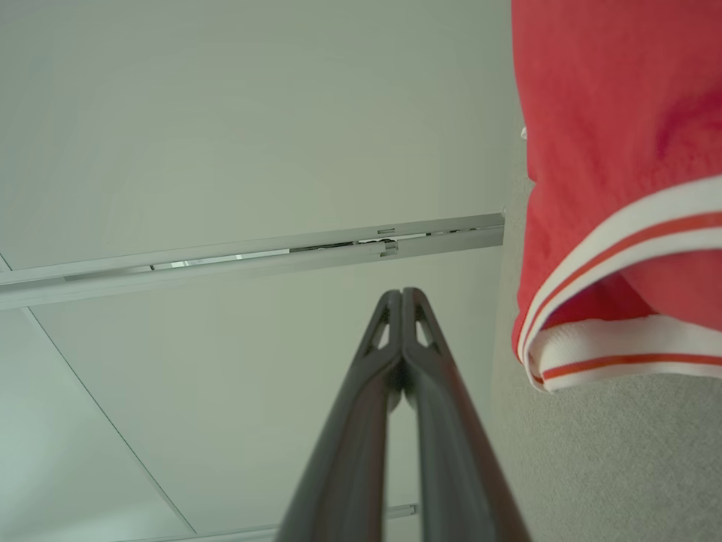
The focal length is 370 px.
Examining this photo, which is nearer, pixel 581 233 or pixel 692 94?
pixel 692 94

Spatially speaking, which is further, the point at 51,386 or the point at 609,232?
the point at 51,386

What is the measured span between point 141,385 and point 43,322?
249mm

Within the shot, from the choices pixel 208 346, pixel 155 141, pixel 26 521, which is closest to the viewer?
pixel 155 141

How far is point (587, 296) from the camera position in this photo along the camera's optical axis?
135 mm

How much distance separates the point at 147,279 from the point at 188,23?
43.1cm

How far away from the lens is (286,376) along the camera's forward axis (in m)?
0.927

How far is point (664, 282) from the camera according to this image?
0.327 ft

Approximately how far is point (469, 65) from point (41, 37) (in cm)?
65.8

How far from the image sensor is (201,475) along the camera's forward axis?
3.714ft

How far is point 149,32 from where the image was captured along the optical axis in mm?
566

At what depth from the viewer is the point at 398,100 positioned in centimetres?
61.8

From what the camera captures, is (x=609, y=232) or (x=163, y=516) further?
(x=163, y=516)

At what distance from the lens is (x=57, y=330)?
84.3cm

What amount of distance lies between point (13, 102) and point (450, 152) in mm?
726

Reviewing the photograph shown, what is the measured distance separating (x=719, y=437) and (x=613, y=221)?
13.8 centimetres

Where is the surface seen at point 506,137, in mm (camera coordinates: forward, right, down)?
(648, 261, -241)

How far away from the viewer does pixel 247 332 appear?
2.800 ft

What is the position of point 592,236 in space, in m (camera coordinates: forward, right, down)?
(0.112, 0.073, -0.011)

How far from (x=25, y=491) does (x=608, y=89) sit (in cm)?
166.3

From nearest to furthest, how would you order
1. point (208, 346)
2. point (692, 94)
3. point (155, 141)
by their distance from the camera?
point (692, 94) < point (155, 141) < point (208, 346)

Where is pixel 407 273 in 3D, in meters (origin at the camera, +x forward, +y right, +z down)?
(0.788, 0.098, 0.005)

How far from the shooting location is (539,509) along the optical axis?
0.349 metres
